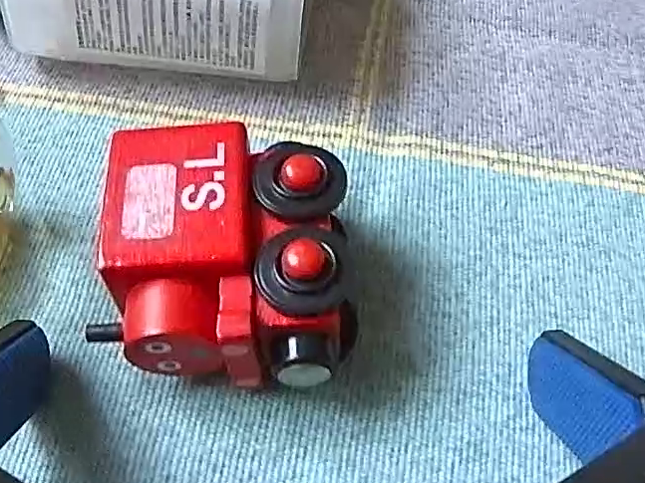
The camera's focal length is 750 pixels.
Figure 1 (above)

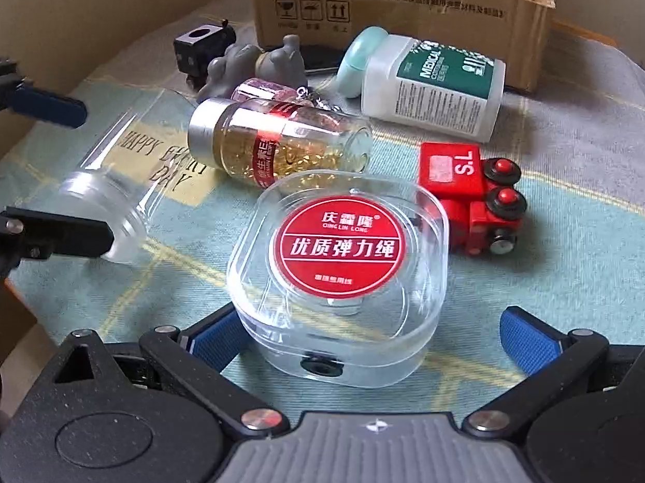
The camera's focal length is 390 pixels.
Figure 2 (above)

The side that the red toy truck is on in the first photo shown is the left.
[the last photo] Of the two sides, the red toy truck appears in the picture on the right.
